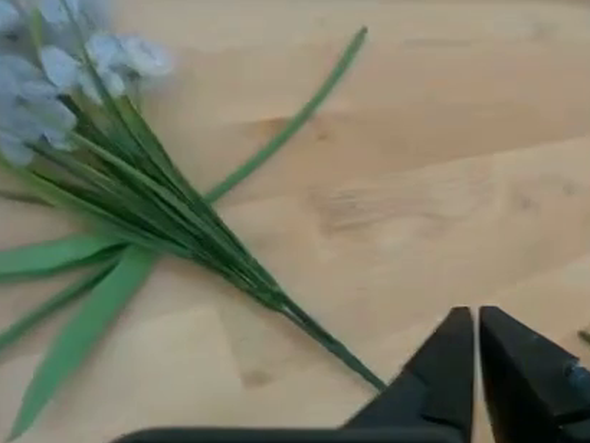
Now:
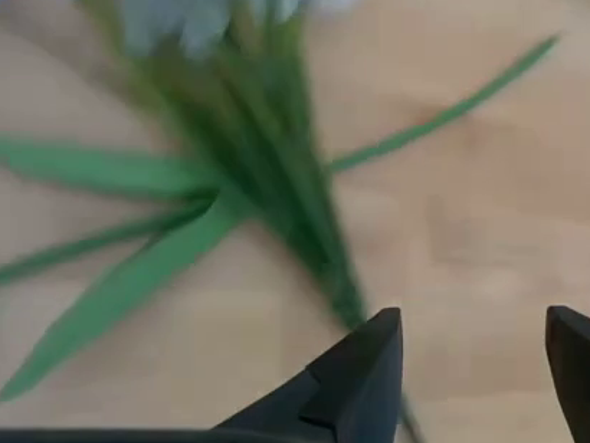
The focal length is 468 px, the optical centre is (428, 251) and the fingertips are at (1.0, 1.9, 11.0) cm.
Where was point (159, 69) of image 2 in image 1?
[43, 170]
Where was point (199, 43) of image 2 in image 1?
[62, 139]
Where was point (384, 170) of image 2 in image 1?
[257, 183]
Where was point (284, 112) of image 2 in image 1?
[151, 168]
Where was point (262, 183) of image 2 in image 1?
[159, 225]
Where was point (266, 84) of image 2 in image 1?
[130, 150]
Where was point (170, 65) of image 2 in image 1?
[49, 163]
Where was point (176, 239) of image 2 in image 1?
[105, 287]
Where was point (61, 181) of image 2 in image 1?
[1, 278]
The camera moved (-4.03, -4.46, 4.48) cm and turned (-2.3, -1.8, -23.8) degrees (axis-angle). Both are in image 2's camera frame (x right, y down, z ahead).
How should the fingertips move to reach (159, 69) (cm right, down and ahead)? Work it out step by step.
In image 1: (43, 170)
Lens distortion: small
Without the rotation = (43, 170) rotated by (2.3, 1.8, 23.8) degrees = (129, 8)
Disparity in y = 8 − 69 = -61 px
Pixels from centre = 8 − 251 = -243 px
Depth = (focal length × move down − pixels from centre × move ahead) ÷ disparity = (468 × (-4.46) − (-243) × 4.48) ÷ (-61) = (-2087.28 − (-1088.64)) ÷ (-61) = -998.64 ÷ (-61) = 16.4 cm
Right of the camera ≈ -9.6 cm
Down from the camera ≈ -6.4 cm
Offset = (right, down, depth) − fingertips = (-9.6, -6.4, 16.4) − (1.0, 1.9, 11.0) = (-10.6, -8.3, 5.4) cm
Between the fingers? no
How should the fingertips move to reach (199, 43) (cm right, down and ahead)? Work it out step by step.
In image 1: (62, 139)
Lens distortion: small
Without the rotation = (62, 139) rotated by (2.3, 1.8, 23.8) degrees = (158, -13)
Disparity in y = -13 − 43 = -56 px
Pixels from centre = -13 − 251 = -264 px
Depth = (focal length × move down − pixels from centre × move ahead) ÷ disparity = (468 × (-4.46) − (-264) × 4.48) ÷ (-56) = (-2087.28 − (-1182.72)) ÷ (-56) = -904.56 ÷ (-56) = 16.2 cm
Right of the camera = (x − centre x) × depth ÷ focal length = (199 − 428) × 16.2 ÷ 468 = -7.9 cm
Down from the camera = (y − centre y) × depth ÷ focal length = (43 − 251) × 16.2 ÷ 468 = -7.2 cm
Offset = (right, down, depth) − fingertips = (-7.9, -7.2, 16.2) − (1.0, 1.9, 11.0) = (-8.9, -9.1, 5.2) cm
Between the fingers? no
